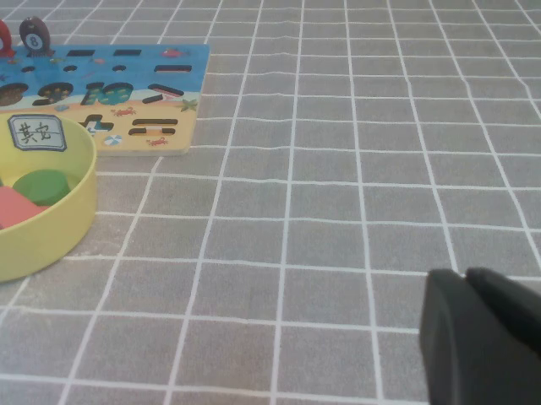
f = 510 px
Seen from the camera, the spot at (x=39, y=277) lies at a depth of 28.9 centimetres.
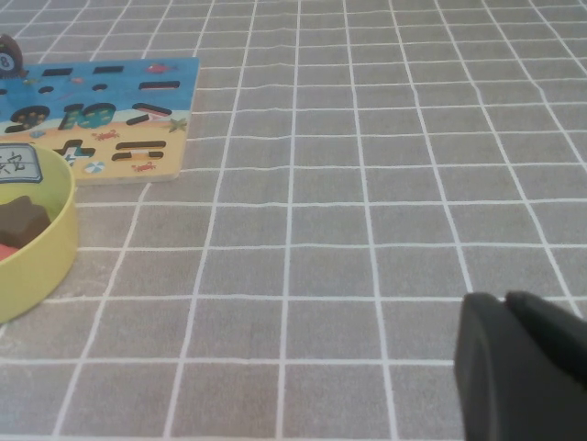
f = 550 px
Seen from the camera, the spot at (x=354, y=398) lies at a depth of 24.0 centimetres.
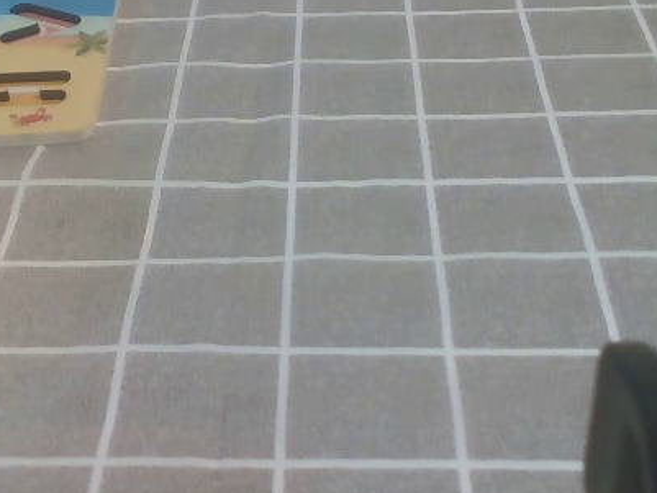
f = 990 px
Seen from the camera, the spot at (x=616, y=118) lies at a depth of 36.2 centimetres.
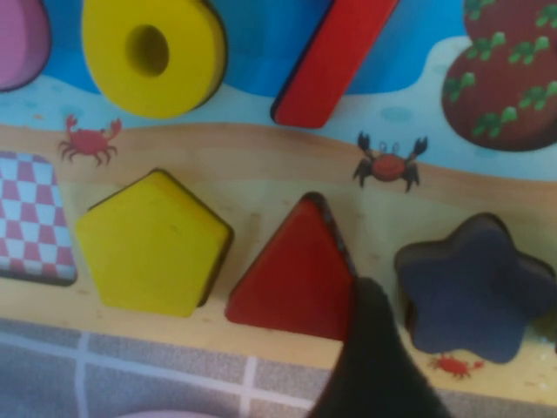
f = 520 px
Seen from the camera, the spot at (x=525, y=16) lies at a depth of 11.0 centimetres.
